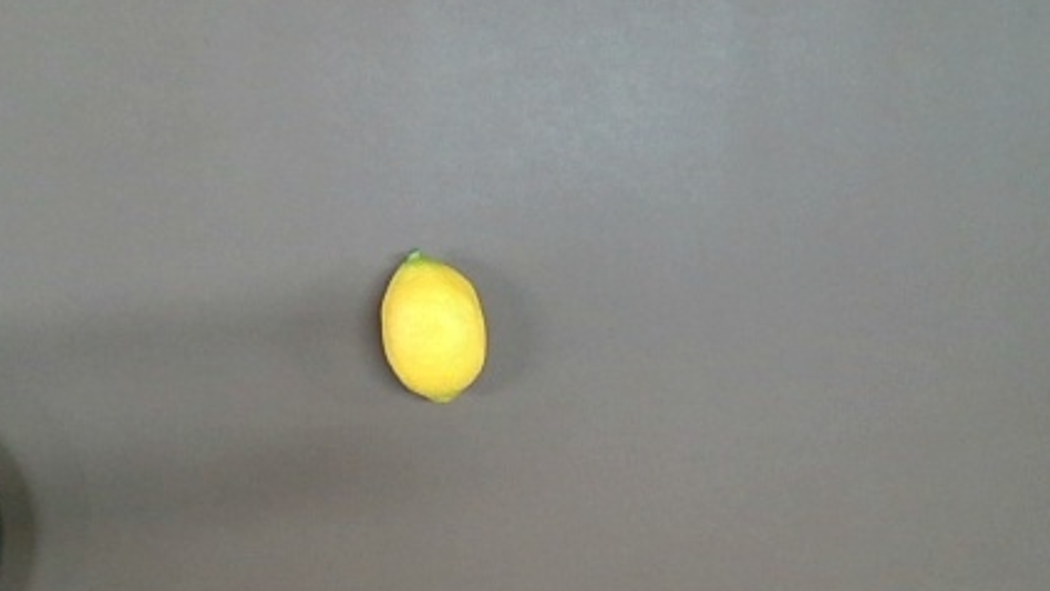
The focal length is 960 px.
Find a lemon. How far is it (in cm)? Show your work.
Pixel: (433, 324)
Edge pixels: (433, 259), (433, 401)
Size in pixels = 401 − 259 = 142 px
Actual size ≈ 8.4 cm
Distance from the camera = focal length × actual size / size in pixels = 960 × 8.4 / 142 = 56.8 cm
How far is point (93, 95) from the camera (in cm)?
58.3
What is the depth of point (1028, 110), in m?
0.593
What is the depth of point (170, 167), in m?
0.590
